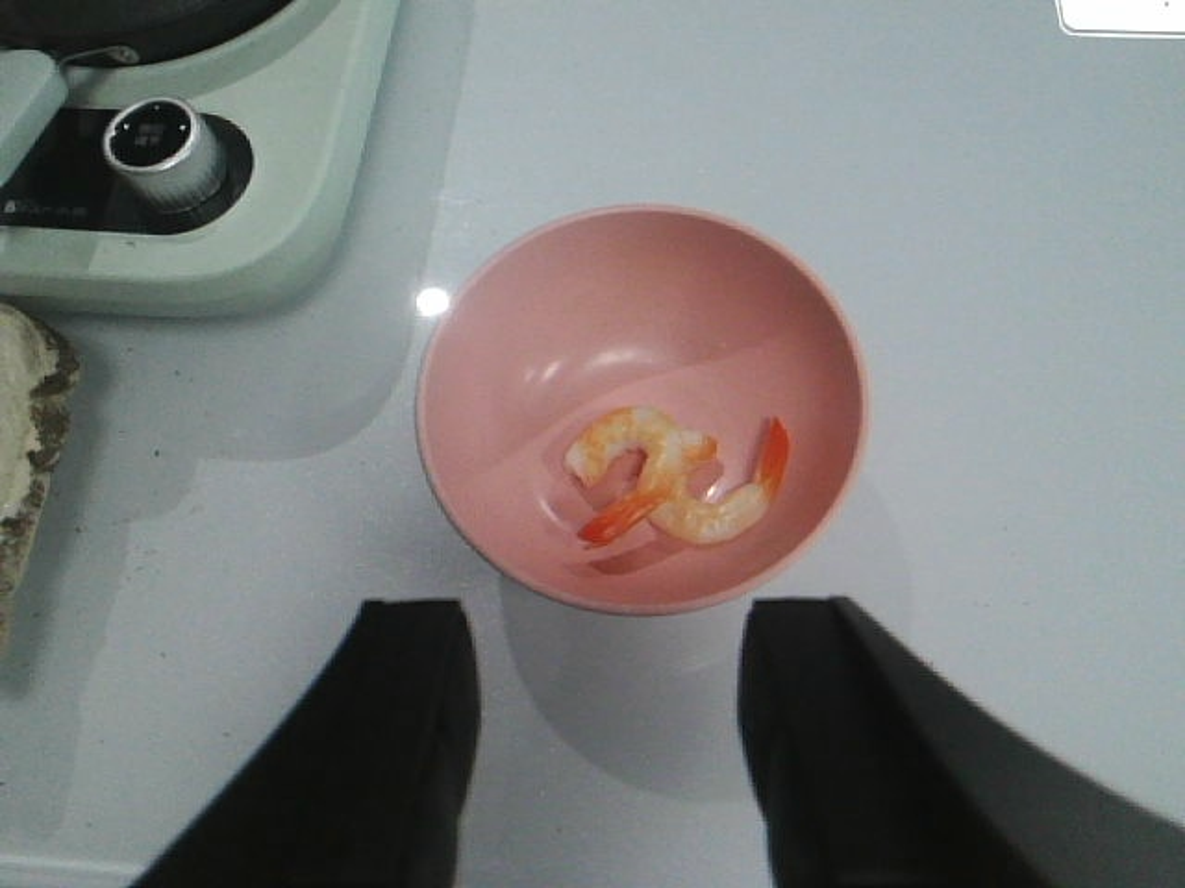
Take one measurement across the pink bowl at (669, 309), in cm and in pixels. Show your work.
Actual size ≈ 13.1 cm
Edges: (449, 313), (836, 507)
Apparent size = √((836 - 449)² + (507 - 313)²) = 433 px
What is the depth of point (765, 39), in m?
0.403
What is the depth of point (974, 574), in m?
0.301
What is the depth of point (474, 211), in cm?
37.4
